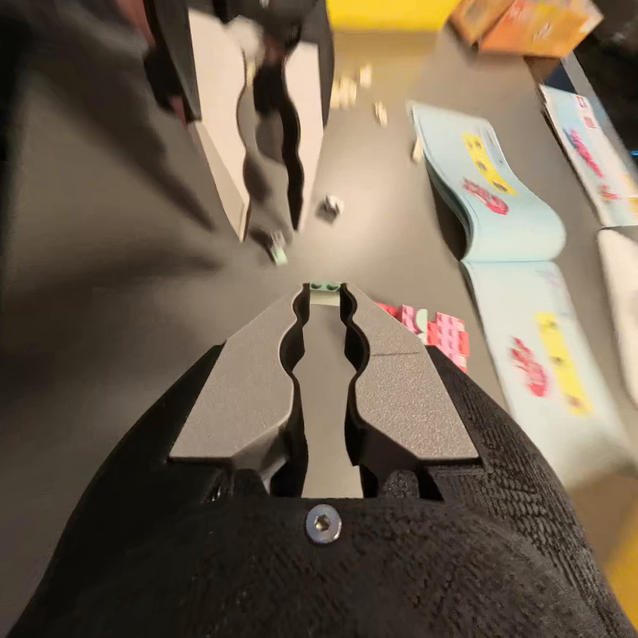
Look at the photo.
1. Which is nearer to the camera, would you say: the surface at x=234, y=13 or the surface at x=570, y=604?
The closer one is the surface at x=570, y=604.
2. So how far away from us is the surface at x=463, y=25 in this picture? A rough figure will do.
It's 38 centimetres away.
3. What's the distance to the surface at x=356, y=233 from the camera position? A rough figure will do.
Its depth is about 24 centimetres.
